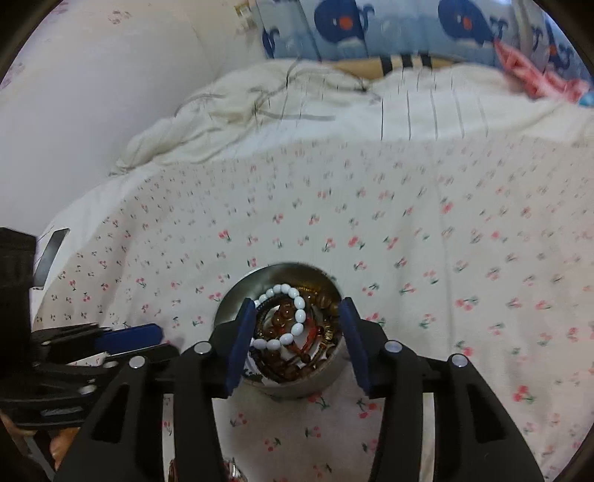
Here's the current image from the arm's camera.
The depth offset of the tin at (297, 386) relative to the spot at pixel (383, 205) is -128 mm.
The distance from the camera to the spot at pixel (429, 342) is 131 mm.
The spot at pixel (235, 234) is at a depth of 278 mm.
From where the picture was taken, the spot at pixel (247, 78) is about 625 mm away.
